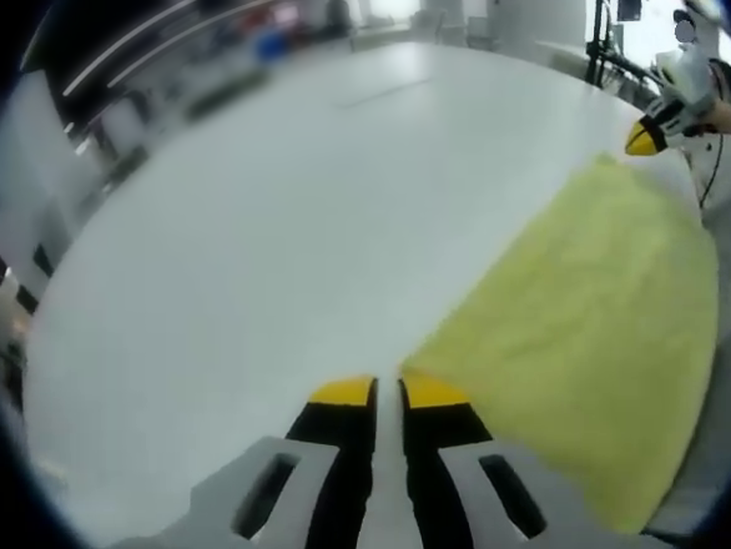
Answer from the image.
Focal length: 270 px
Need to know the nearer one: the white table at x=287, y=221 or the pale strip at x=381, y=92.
the white table
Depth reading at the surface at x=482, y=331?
14.1 cm
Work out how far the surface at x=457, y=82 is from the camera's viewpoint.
40.4 cm
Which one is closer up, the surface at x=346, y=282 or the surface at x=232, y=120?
the surface at x=346, y=282
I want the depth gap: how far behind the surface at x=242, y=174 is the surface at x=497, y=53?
186.2 cm
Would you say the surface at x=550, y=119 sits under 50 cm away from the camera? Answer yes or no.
yes
